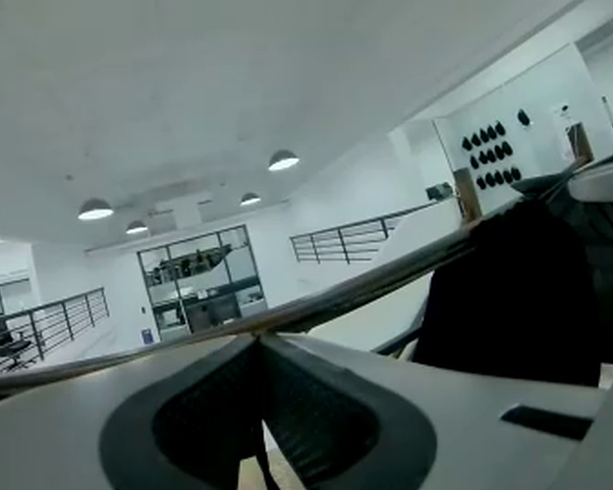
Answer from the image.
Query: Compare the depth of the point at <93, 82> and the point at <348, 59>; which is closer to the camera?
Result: point at <93, 82>
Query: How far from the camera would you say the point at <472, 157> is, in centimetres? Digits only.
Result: 459
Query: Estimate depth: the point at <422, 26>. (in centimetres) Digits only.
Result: 261
